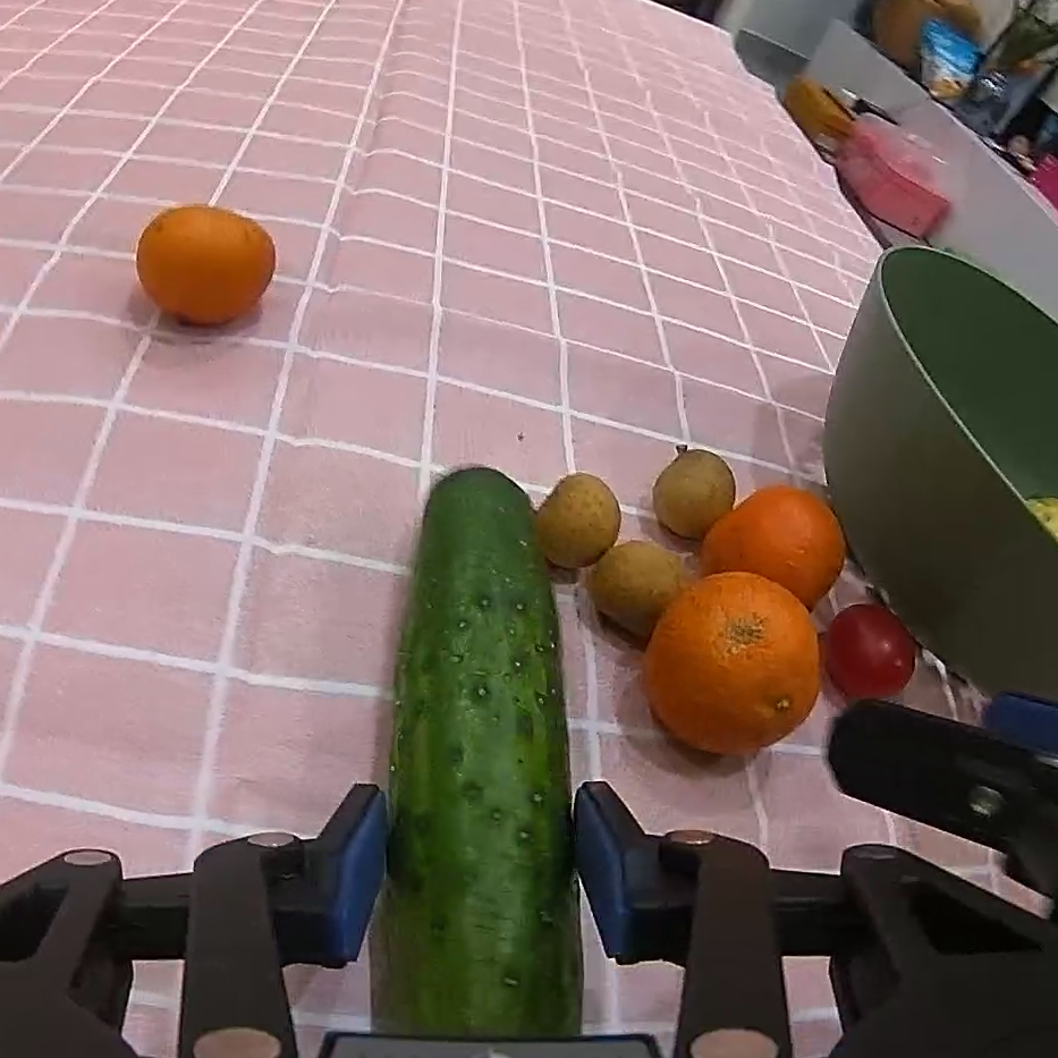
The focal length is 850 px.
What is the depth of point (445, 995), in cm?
11.8
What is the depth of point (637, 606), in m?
0.22
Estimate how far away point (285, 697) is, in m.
0.19
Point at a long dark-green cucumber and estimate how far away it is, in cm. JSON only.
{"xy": [481, 707], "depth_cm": 15.2}
